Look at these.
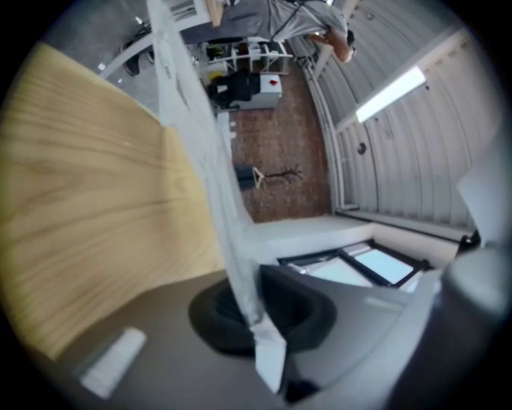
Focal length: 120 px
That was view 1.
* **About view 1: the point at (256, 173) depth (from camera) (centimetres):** 222
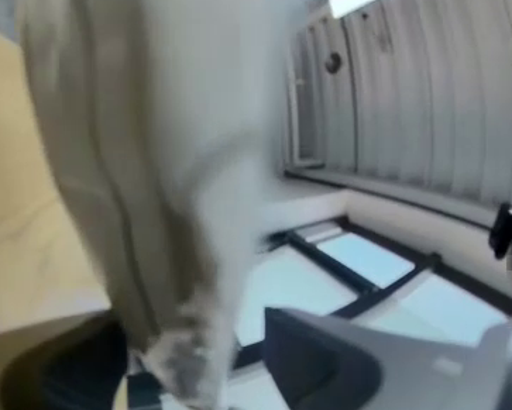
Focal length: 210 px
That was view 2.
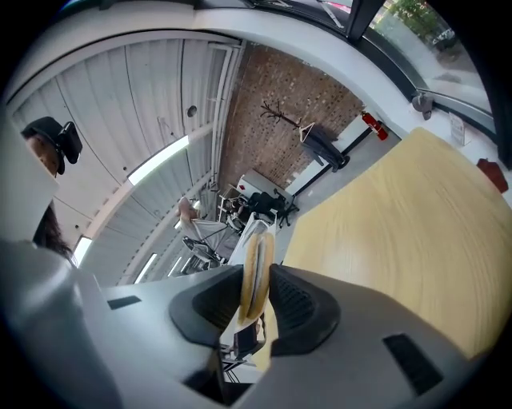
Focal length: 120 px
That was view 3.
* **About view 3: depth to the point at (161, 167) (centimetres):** 207
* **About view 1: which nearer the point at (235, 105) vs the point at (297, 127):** point at (235, 105)
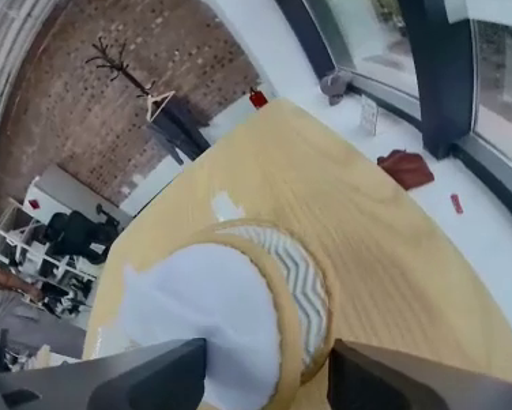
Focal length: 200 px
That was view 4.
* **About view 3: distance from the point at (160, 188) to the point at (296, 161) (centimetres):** 319
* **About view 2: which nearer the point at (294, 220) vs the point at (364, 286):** point at (364, 286)
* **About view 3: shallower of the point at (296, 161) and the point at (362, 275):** point at (362, 275)
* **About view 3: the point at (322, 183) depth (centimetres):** 222
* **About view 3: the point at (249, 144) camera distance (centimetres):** 279
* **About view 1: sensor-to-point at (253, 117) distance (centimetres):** 242
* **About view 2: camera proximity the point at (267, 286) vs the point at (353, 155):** point at (267, 286)
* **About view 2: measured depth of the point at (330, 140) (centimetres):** 255
